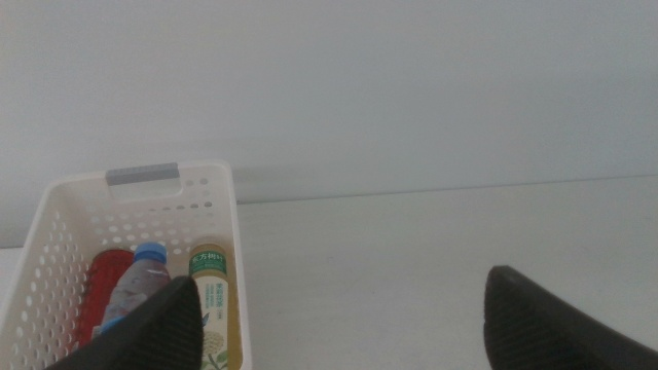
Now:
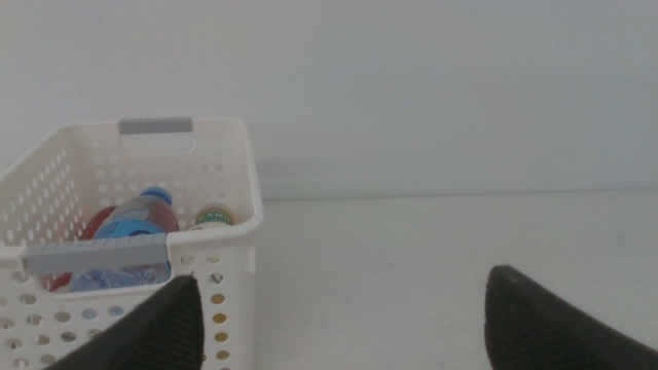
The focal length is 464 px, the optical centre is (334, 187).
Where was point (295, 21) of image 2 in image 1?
[276, 44]
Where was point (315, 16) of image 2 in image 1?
[296, 39]
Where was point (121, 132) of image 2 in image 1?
[110, 183]
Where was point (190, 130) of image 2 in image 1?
[177, 175]
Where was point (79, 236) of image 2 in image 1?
[85, 280]
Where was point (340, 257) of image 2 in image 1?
[326, 279]
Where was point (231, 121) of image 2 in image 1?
[217, 168]
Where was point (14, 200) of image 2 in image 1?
[25, 303]
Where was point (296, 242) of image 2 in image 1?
[285, 259]
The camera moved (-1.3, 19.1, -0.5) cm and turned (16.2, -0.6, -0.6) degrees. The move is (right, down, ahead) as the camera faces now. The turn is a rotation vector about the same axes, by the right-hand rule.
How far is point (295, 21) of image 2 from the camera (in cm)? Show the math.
Same point in image 1: (276, 44)
Lens distortion: small
Without the rotation = (276, 44) rotated by (-16.2, 0.6, 0.6) degrees = (284, 179)
Shift in y = 179 − 21 = 158 px
Pixels from centre = 179 − 187 = -8 px
Depth = (focal length × move down − pixels from centre × move ahead) / shift = (464 × 19.1 − (-8) × (-0.5)) / 158 = (8862.4 − 4) / 158 = 8858.4 / 158 = 56.1 cm
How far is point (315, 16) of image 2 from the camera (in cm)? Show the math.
Same point in image 1: (296, 39)
Lens distortion: small
Without the rotation = (296, 39) rotated by (-16.2, 0.6, 0.6) degrees = (303, 175)
Shift in y = 175 − 16 = 159 px
Pixels from centre = 175 − 187 = -12 px
Depth = (focal length × move down − pixels from centre × move ahead) / shift = (464 × 19.1 − (-12) × (-0.5)) / 159 = (8862.4 − 6) / 159 = 8856.4 / 159 = 55.7 cm
